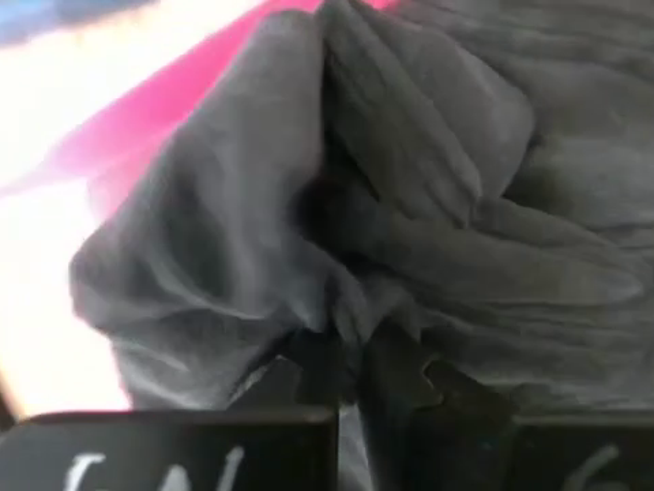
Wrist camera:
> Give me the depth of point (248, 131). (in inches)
4
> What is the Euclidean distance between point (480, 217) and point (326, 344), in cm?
6
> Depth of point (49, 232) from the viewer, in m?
0.24
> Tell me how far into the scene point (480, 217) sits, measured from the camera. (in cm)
12
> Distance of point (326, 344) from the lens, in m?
0.08
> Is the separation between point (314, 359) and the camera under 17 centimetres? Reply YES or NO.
YES
